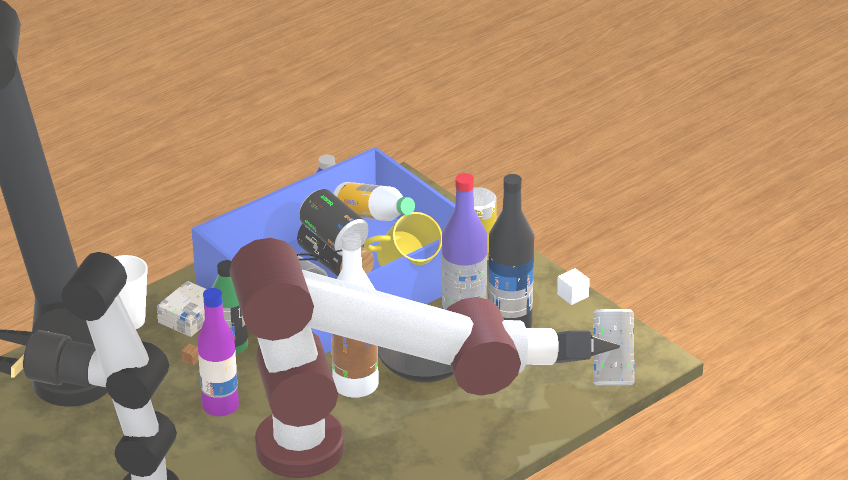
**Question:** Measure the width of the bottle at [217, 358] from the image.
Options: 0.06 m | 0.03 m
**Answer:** 0.06 m

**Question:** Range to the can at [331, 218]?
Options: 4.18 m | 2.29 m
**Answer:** 4.18 m

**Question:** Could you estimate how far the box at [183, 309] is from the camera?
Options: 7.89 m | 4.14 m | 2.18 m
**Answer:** 4.14 m

